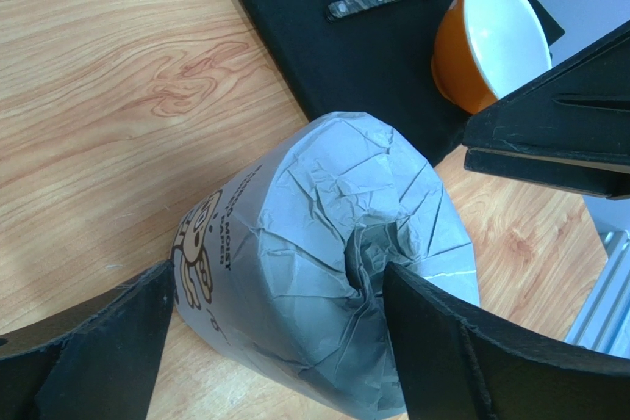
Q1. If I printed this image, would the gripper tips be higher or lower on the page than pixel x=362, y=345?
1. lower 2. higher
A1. 2

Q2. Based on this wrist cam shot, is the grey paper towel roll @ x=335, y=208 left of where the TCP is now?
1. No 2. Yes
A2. 1

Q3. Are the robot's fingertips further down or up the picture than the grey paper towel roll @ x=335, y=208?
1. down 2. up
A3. 1

